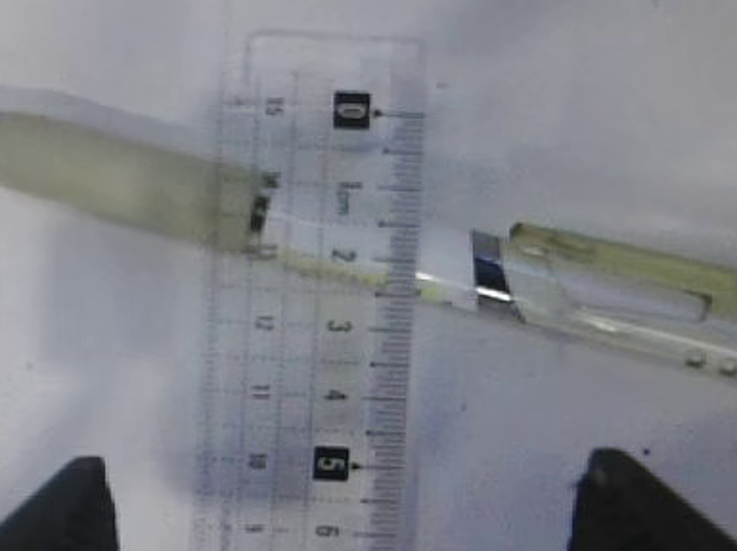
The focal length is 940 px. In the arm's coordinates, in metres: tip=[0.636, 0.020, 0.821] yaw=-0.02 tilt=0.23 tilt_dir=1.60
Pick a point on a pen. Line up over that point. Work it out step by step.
Pen: at (117, 186)
Going straight down, the gripper lands at: (338, 416)
Offset right in the image ≈ -0.032 m
Offset up in the image ≈ 0.036 m
Image right, in the arm's axes = (cos(yaw), sin(yaw)) = (cos(-0.02), sin(-0.02)) = (1.000, -0.020)
Image up, in the arm's axes = (-sin(yaw), cos(yaw)) = (0.020, 1.000)
Move = offset right × image right + offset up × image up = -0.032 × (1.000, -0.020) + 0.036 × (0.020, 1.000) = (-0.031, 0.037) m
Goal = tip + move = (0.636, 0.020) + (-0.031, 0.037) = (0.605, 0.057) m
Distance to move = √((-0.031)² + 0.037²) = 0.048 m
Lined up already (within 0.02 m)? 0.048 ≥ 0.02, so no
